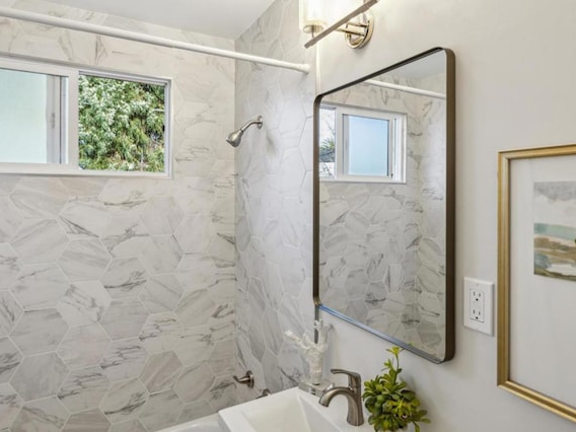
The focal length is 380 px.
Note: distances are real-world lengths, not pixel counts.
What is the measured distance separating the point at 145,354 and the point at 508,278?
6.63 feet

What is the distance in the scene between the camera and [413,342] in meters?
1.11

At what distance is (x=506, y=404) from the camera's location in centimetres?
86

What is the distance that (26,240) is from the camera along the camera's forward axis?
1.94m

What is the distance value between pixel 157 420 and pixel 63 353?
672 mm

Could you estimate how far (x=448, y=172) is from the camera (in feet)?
3.24

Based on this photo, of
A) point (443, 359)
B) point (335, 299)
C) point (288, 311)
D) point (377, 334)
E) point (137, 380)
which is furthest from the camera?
point (137, 380)

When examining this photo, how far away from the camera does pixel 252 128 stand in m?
2.20

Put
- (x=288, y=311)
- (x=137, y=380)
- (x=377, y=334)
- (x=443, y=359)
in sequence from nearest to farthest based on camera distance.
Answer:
1. (x=443, y=359)
2. (x=377, y=334)
3. (x=288, y=311)
4. (x=137, y=380)

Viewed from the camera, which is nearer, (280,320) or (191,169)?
(280,320)

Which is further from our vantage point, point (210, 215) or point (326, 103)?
point (210, 215)

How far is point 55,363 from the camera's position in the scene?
2.01m

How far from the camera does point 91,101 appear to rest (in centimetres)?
230

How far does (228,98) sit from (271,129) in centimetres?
60

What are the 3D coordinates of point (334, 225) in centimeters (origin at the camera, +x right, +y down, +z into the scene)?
(18, 4, 150)

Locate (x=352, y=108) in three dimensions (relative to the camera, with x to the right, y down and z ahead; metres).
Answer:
(0.24, -0.39, 1.39)

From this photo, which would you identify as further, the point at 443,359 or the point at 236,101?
the point at 236,101

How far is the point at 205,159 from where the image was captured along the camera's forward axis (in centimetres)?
236

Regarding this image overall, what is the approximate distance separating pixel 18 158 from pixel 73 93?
44 cm

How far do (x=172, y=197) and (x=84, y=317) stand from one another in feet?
2.65

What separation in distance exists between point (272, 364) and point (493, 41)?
1721 mm

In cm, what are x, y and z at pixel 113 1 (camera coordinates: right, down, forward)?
(-90, -110, 197)

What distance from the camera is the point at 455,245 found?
99 cm
